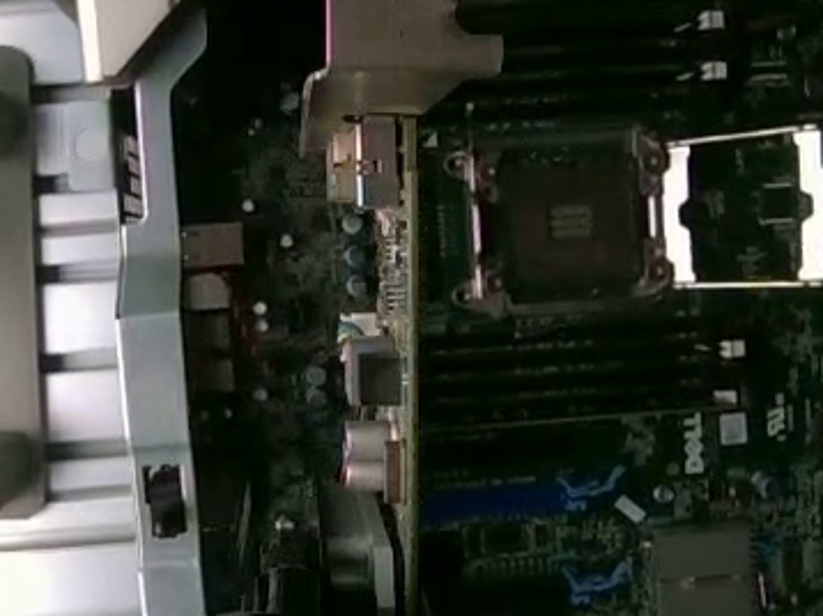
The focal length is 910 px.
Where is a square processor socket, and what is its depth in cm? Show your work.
Position in the image: (564, 208)
Opposite edges: (470, 227), (661, 217)
Span in the image = √((661 - 470)² + (227 - 217)²) = 191 px
Actual span ≈ 8.1 cm
Distance from the camera = focal length · actual span / span in the image = 910 · 8.1 / 191 = 38.6 cm
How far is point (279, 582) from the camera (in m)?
0.129
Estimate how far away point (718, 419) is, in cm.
39.2
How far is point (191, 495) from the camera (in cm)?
23.8
